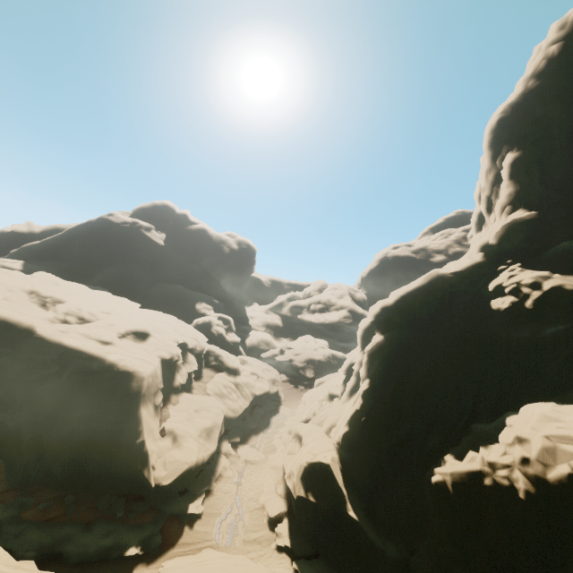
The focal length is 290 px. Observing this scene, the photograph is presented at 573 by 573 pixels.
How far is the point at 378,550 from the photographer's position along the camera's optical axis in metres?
15.7

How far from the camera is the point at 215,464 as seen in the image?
24734 mm

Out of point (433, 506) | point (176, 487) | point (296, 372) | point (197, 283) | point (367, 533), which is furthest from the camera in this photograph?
point (197, 283)

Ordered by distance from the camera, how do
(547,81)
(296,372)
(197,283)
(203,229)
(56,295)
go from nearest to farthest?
(547,81)
(56,295)
(296,372)
(197,283)
(203,229)

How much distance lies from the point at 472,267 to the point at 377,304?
7.59 metres

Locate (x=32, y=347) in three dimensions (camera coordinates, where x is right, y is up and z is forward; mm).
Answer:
(-19158, -4629, 21625)

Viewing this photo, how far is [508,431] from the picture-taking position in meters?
12.5

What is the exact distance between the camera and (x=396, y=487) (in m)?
16.8

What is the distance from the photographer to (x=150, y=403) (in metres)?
22.9

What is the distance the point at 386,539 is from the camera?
16141 mm

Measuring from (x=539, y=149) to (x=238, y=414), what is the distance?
36.3 meters

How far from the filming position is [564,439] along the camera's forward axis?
1038 cm

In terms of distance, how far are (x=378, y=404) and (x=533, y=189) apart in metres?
20.3

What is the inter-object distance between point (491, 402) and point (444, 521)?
6.64 meters

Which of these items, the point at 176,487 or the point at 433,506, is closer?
the point at 433,506

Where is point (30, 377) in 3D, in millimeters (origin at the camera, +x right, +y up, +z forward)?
(-18583, -6606, 20828)

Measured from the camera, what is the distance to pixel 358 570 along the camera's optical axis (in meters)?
16.4

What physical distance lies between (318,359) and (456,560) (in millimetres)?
44050

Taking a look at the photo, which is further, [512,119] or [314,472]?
[512,119]

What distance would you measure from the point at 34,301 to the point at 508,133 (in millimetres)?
43655

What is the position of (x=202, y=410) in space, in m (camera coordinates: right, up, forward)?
(-7.87, -11.66, 26.94)

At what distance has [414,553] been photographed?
1595 centimetres

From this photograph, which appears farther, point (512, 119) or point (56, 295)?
point (56, 295)
